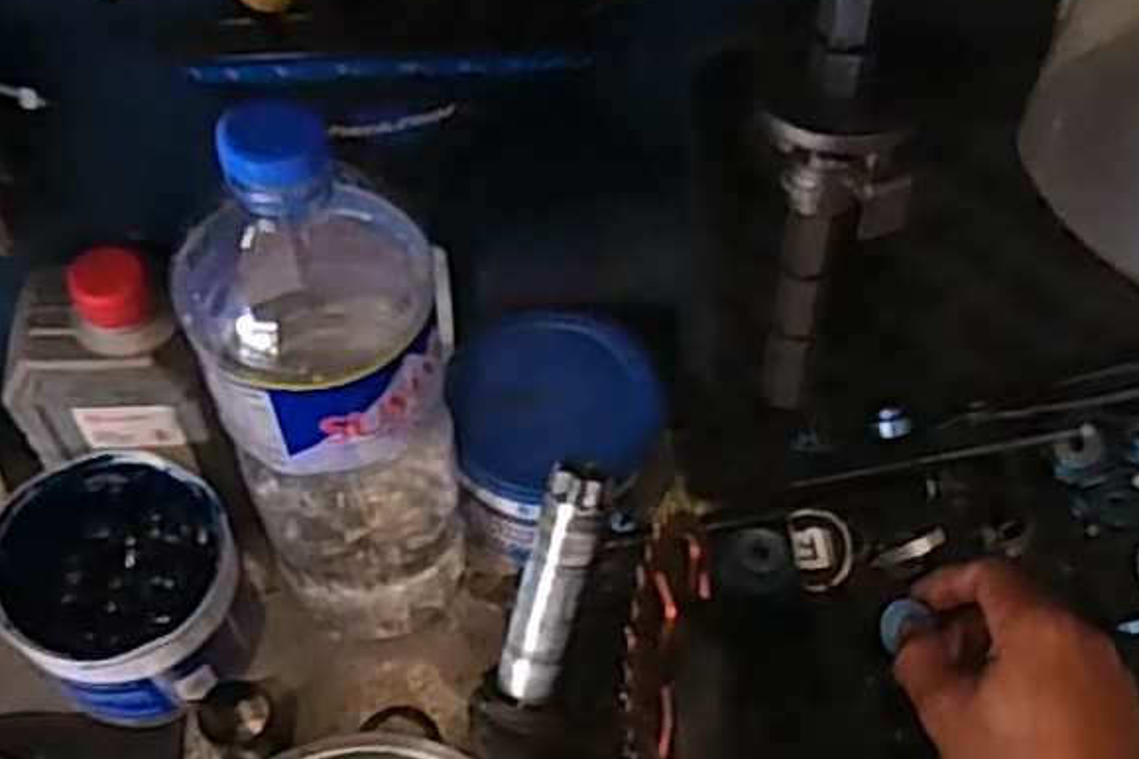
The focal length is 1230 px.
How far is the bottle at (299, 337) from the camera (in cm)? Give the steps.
Edge pixels: (231, 105), (439, 614)
True size ~ 22.5 cm
Apparent size = sqrt((439 - 231)**2 + (614 - 105)**2) = 550 px
Distance = focal length * true size / apparent size = 1230 * 22.5 / 550 = 50.3 cm
